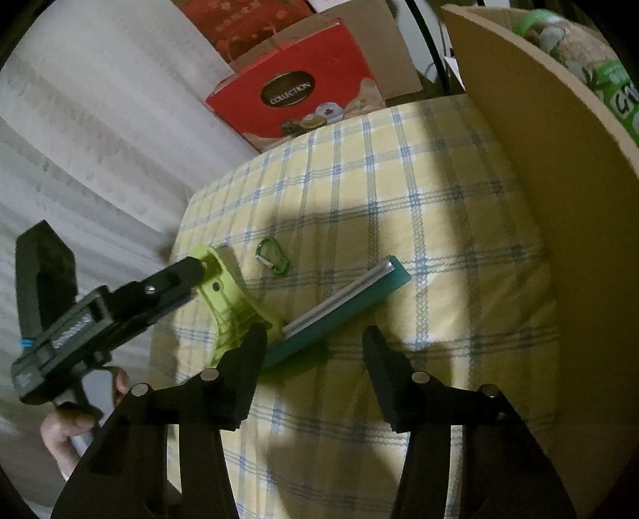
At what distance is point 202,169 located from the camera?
1.274 ft

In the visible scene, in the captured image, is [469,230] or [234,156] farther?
[234,156]

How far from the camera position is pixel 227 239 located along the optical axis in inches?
9.27

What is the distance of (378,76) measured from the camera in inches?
15.98

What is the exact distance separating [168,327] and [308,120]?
1.527 ft

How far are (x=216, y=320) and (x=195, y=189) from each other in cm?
29.2

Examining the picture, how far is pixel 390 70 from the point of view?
386mm

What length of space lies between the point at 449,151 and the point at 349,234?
0.099 metres

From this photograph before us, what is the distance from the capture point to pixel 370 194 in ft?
0.547

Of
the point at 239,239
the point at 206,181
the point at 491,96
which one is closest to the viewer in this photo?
the point at 491,96

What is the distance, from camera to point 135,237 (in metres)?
0.322

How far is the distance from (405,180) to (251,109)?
0.434 m

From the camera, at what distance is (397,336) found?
0.122 meters

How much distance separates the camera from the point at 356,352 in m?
0.130

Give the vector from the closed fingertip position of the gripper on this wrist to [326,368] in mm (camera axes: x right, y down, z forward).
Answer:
(7, 23, 5)

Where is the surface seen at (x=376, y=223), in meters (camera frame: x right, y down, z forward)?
(0.041, -0.027, 0.156)

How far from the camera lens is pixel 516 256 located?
10.0cm

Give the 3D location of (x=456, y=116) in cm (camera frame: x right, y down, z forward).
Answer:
(11.9, -12.3, 15.0)

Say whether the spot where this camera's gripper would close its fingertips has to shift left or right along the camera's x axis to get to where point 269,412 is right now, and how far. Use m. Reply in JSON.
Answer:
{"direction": "left", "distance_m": 0.030}

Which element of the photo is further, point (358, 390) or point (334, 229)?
point (334, 229)

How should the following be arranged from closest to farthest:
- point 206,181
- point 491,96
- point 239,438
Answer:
point 491,96
point 239,438
point 206,181

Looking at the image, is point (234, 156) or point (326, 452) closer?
point (326, 452)

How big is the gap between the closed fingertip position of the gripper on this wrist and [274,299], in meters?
0.055

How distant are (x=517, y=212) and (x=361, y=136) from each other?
0.473 ft

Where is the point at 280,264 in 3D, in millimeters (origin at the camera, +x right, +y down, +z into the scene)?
(-24, -1, 183)

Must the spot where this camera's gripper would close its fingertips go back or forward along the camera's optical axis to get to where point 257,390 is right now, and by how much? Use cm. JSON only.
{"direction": "forward", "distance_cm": 2.1}

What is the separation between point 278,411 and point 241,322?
69 mm
